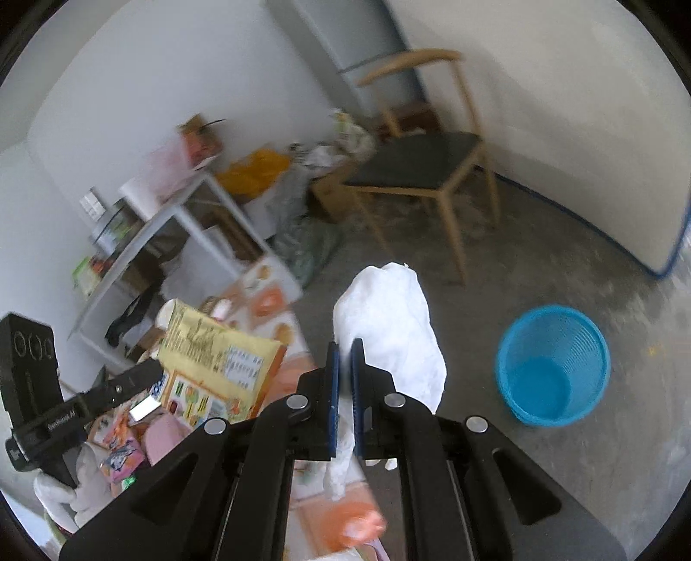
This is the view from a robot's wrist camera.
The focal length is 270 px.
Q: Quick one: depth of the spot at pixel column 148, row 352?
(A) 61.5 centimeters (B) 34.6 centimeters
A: (A) 61.5 centimeters
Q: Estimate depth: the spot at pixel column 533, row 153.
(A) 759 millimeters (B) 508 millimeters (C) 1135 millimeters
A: (A) 759 millimeters
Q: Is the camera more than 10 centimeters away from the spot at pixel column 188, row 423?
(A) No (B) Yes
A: (B) Yes
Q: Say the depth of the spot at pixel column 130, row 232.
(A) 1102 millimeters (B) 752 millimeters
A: (B) 752 millimeters
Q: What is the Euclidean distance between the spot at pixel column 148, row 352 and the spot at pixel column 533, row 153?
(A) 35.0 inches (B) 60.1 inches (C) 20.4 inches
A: (B) 60.1 inches
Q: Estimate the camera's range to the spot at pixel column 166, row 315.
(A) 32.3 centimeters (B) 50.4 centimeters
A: (B) 50.4 centimeters
